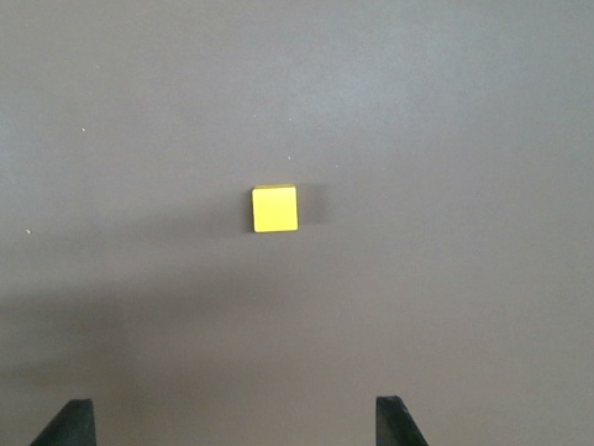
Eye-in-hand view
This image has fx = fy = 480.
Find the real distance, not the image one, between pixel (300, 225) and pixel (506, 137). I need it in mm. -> 268 mm
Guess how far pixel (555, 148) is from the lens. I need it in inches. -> 23.3 in
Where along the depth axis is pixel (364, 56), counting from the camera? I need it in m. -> 0.568 m
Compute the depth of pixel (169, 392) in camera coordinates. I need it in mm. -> 633 mm
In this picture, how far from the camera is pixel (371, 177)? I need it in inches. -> 23.3 in
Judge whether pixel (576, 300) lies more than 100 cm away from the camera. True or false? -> false
